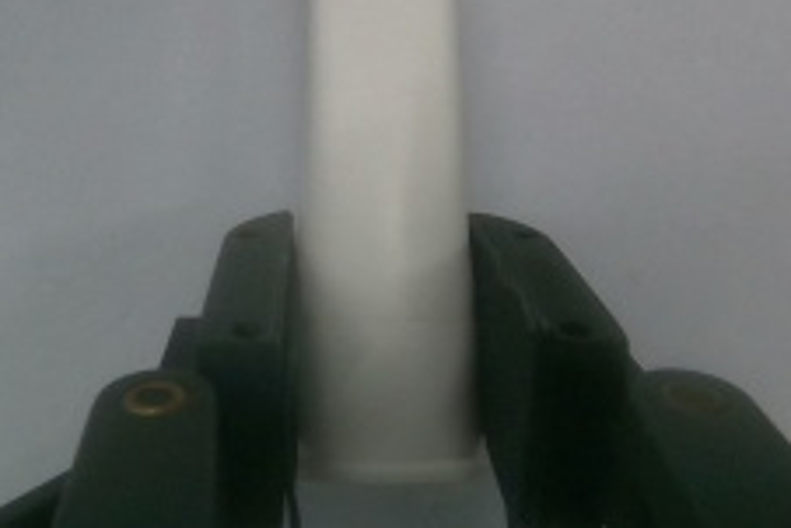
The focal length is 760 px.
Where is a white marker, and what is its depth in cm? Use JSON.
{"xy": [383, 239], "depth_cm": 8.8}
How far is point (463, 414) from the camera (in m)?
0.086
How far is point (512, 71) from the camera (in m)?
0.122
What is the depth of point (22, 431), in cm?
11.2
